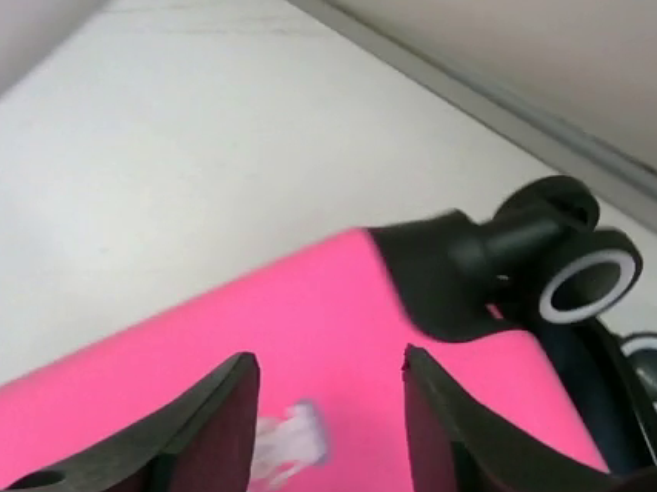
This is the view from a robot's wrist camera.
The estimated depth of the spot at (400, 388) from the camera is 8.6 inches.
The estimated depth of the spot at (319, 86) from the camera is 22.4 inches.
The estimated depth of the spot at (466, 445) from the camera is 3.3 inches.
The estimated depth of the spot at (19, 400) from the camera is 8.7 inches.
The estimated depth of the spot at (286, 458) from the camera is 8.2 inches.
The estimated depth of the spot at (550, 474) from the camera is 2.8 inches.
